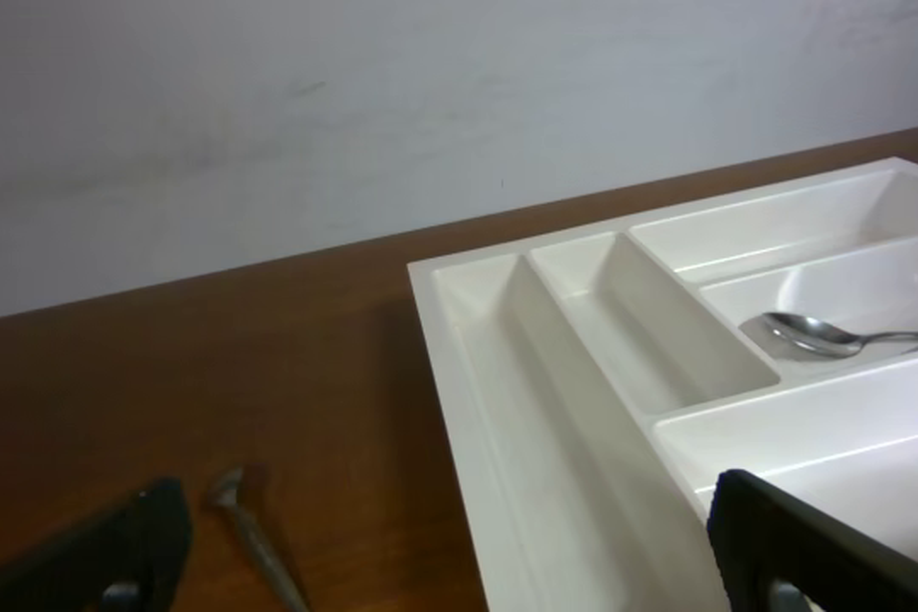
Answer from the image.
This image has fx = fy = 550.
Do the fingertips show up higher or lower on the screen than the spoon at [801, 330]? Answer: Lower.
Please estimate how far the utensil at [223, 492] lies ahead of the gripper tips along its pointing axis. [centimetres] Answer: About 16.9 cm.
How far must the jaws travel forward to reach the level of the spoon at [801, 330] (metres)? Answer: About 0.250 m.
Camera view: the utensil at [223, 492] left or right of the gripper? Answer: Left.
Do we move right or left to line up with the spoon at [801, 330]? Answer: Right.
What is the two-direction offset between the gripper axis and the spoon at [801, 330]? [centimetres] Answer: 23.1 cm to the right and 10.1 cm down.
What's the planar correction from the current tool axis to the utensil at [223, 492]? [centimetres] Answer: 13.4 cm to the left and 16.5 cm down.
